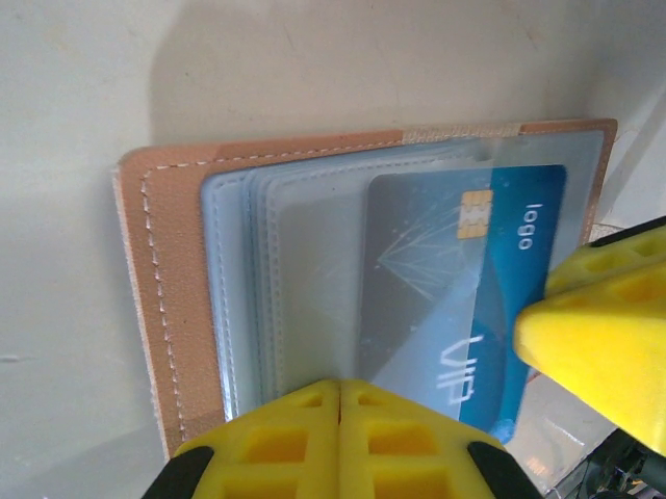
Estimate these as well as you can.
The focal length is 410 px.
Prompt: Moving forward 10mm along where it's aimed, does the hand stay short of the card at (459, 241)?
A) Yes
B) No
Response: A

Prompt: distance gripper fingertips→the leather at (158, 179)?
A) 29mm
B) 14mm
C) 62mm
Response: C

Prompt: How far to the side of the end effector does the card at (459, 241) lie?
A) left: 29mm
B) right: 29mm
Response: B

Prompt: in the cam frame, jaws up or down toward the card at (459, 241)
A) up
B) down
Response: A

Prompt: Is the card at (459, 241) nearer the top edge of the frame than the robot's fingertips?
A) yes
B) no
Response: A

